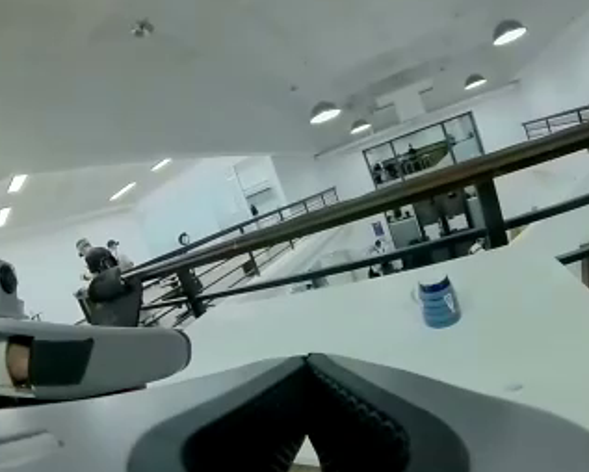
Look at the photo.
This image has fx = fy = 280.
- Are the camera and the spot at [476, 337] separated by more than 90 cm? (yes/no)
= no
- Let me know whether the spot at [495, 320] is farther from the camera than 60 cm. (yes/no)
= no
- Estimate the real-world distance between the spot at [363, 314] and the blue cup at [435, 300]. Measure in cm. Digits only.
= 22.9
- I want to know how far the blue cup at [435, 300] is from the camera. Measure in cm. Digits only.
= 48.8
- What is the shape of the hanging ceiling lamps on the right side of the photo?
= The hanging lamps are dome-shaped.
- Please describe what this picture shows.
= The picture shows a tilted view of a bright indoor space, with a blue mug on a white surface, dark railings behind it, people in the background and parts of a gripper in the foreground.
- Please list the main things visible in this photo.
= Mug, white surface, railings, ceiling lights, people, gripper
